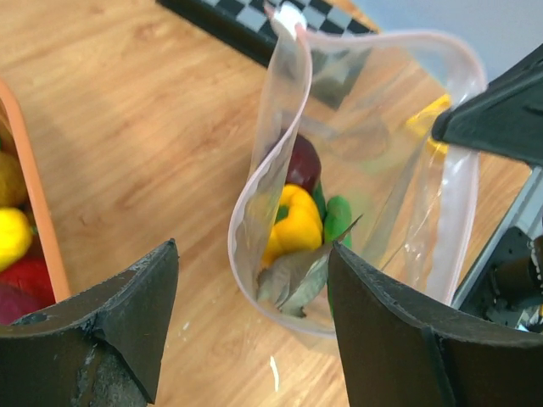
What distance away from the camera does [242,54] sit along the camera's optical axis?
21.56 inches

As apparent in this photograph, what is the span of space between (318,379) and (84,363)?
1.260 feet

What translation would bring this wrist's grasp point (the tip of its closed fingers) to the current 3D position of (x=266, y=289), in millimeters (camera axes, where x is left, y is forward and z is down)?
(-3, 161, 54)

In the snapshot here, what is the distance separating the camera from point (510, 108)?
0.163 meters

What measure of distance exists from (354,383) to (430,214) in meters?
0.111

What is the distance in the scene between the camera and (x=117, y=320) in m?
0.078

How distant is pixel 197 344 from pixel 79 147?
26.3 centimetres

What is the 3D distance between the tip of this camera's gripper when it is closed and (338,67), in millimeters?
97

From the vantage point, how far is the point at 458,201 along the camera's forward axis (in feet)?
0.594

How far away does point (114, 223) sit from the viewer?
39.8 centimetres

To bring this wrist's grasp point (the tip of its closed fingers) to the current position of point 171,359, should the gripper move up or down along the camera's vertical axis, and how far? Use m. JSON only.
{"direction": "down", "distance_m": 0.139}

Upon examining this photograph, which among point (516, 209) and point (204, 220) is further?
point (516, 209)

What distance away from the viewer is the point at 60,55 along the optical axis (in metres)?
0.458

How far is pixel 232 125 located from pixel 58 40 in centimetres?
25.1

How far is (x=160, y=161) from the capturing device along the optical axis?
0.443 metres

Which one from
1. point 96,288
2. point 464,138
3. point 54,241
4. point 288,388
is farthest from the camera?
point 288,388

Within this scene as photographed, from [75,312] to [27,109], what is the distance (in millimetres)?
443

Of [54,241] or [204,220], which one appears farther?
[204,220]

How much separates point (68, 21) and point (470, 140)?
52.6cm

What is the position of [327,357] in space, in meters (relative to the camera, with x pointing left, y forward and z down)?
(-0.063, 0.412, 0.173)

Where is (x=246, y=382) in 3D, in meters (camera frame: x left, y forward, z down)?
(0.026, 0.377, 0.186)

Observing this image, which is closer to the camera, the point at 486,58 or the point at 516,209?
the point at 516,209

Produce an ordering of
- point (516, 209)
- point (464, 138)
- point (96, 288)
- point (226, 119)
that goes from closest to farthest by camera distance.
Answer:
1. point (96, 288)
2. point (464, 138)
3. point (226, 119)
4. point (516, 209)

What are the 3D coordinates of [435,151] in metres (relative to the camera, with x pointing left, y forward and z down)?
(-0.080, 0.182, -0.026)

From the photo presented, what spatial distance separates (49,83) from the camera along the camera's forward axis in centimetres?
43.9

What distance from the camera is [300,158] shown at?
1.265 feet

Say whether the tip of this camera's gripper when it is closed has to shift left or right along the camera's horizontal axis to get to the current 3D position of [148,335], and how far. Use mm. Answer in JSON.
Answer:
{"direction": "left", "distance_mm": 27}
